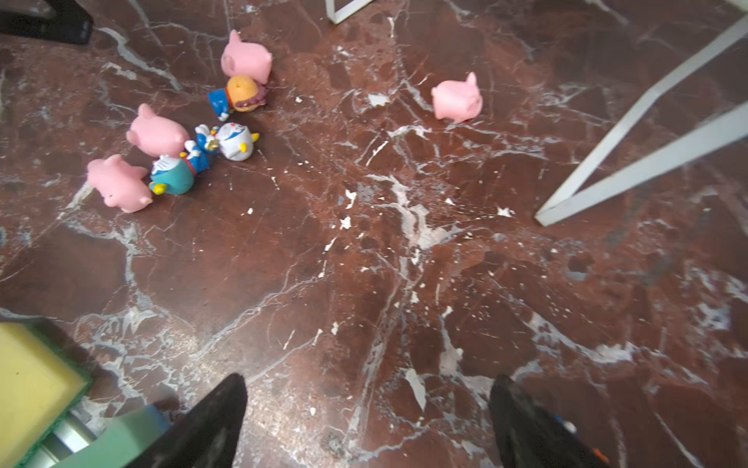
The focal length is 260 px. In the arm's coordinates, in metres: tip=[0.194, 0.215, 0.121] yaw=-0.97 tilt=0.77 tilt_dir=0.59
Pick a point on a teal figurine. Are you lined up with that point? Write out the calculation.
Teal figurine: pixel (172, 176)
Spot straight below the gripper: (360, 352)
Error right in the image ~ -0.146 m
Error up in the image ~ 0.124 m
Image right, in the arm's axes = (cos(yaw), sin(yaw)) = (cos(-0.97), sin(-0.97)) = (0.565, -0.825)
Image up, in the arm's axes = (-sin(yaw), cos(yaw)) = (0.825, 0.565)
Move = error right * image right + error up * image up = -0.146 * (0.565, -0.825) + 0.124 * (0.825, 0.565) = (0.020, 0.191) m
Goal = tip + move = (0.194, 0.215) + (0.020, 0.191) = (0.214, 0.406) m
Length of the move = sqrt(0.020**2 + 0.191**2) = 0.192 m
Lined up (within 0.02 m)? 0.192 >= 0.02, so no
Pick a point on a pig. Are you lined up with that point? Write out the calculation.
Pig: pixel (458, 101)
Spot straight below the gripper: (360, 352)
Error right in the image ~ 0.091 m
Error up in the image ~ 0.200 m
Image right, in the arm's axes = (cos(yaw), sin(yaw)) = (cos(-0.97), sin(-0.97)) = (0.565, -0.825)
Image up, in the arm's axes = (-sin(yaw), cos(yaw)) = (0.825, 0.565)
Move = error right * image right + error up * image up = 0.091 * (0.565, -0.825) + 0.200 * (0.825, 0.565) = (0.216, 0.038) m
Goal = tip + move = (0.194, 0.215) + (0.216, 0.038) = (0.410, 0.253) m
Length of the move = sqrt(0.216**2 + 0.038**2) = 0.219 m
Lined up (within 0.02 m)? 0.219 >= 0.02, so no
